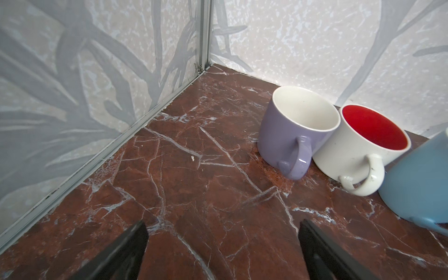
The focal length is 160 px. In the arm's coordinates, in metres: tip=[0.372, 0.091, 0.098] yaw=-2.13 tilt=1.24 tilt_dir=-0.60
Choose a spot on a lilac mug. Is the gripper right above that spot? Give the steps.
Lilac mug: pixel (290, 130)
Where the gripper would land: (210, 260)
Error right in the image: about 0.082 m
Error up in the image: about 0.104 m
Image right, in the arm's axes = (cos(yaw), sin(yaw)) = (cos(-2.13), sin(-2.13)) = (-0.531, -0.848)
Image up, in the arm's axes = (-sin(yaw), cos(yaw)) = (0.848, -0.531)
Move = error right * image right + error up * image up = 0.082 * (-0.531, -0.848) + 0.104 * (0.848, -0.531) = (0.045, -0.125) m
Target = tip + move = (0.372, 0.091) + (0.045, -0.125) = (0.417, -0.034) m
Distance to move = sqrt(0.045^2 + (-0.125)^2) = 0.133 m
Lined up (within 0.02 m)? 0.133 >= 0.02, so no
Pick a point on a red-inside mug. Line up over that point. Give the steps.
Red-inside mug: pixel (358, 145)
Where the gripper would land: (210, 260)
Error right in the image: about 0.168 m
Error up in the image: about 0.097 m
Image right, in the arm's axes = (cos(yaw), sin(yaw)) = (cos(-2.13), sin(-2.13)) = (-0.531, -0.848)
Image up, in the arm's axes = (-sin(yaw), cos(yaw)) = (0.848, -0.531)
Move = error right * image right + error up * image up = 0.168 * (-0.531, -0.848) + 0.097 * (0.848, -0.531) = (-0.007, -0.194) m
Target = tip + move = (0.372, 0.091) + (-0.007, -0.194) = (0.365, -0.103) m
Distance to move = sqrt((-0.007)^2 + (-0.194)^2) = 0.194 m
Lined up before moving (within 0.02 m)? 0.194 >= 0.02, so no
